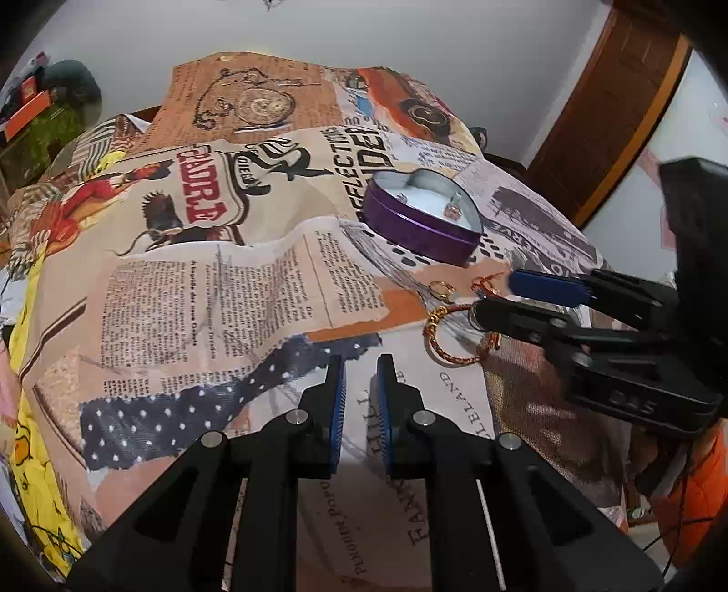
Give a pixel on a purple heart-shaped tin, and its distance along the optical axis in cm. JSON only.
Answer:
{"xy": [421, 228], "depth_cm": 19.5}

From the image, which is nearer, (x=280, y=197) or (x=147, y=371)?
(x=147, y=371)

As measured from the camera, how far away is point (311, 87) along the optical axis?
0.496 metres

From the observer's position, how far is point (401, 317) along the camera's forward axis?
6.41 inches

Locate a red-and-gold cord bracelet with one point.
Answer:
[448,337]

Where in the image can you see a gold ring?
(440,290)

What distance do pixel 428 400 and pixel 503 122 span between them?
210.4 cm

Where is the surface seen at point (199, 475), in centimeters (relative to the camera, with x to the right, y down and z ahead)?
(-4.0, 4.4, 4.8)

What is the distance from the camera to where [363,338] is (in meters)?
0.150

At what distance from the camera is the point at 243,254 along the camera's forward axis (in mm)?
187

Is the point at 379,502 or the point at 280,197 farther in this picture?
the point at 280,197

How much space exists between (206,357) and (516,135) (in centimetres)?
229.6

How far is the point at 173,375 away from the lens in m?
0.124

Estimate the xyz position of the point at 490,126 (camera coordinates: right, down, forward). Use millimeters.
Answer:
(881, -1168, 1554)

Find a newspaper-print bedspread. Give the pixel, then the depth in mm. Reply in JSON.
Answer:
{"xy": [191, 292], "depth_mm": 152}

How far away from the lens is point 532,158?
1744 mm

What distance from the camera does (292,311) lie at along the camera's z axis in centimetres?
14.9

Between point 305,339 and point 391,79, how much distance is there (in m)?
0.832

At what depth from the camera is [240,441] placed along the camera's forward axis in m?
0.066

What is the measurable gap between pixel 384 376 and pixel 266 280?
0.372 feet

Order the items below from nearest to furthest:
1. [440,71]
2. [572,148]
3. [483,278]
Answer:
[483,278] → [440,71] → [572,148]
